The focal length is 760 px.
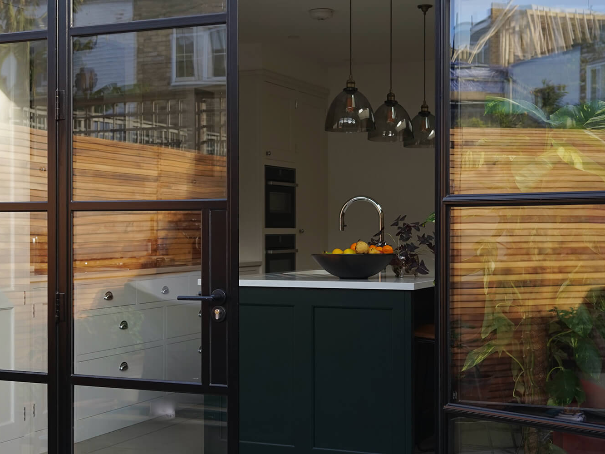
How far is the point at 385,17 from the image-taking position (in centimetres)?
595

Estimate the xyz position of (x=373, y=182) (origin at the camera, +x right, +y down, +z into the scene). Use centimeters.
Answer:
(72, -45, 762)

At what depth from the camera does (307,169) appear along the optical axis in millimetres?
7477

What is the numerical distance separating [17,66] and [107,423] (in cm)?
141

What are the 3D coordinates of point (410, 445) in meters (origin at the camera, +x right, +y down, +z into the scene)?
(0.52, 1.05, 3.66)

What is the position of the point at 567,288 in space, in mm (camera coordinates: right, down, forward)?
(791, 182, 2268)

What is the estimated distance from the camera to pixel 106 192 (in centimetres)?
276

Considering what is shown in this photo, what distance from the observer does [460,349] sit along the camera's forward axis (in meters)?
2.38

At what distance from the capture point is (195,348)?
104 inches

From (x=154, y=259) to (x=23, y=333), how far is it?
0.66m

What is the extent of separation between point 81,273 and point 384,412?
1.71 m

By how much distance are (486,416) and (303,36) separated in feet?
15.7

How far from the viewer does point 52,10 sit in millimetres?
2842

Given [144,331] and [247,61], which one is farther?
[247,61]

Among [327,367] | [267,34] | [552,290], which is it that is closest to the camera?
[552,290]

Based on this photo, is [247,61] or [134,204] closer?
[134,204]

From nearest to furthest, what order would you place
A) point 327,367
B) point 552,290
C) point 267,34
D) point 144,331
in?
point 552,290 → point 144,331 → point 327,367 → point 267,34

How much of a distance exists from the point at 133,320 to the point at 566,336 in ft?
4.81

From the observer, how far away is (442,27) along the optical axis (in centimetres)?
240

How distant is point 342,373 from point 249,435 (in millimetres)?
651

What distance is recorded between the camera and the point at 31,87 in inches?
114

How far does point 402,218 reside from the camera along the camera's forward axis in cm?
437

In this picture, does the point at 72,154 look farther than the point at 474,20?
Yes
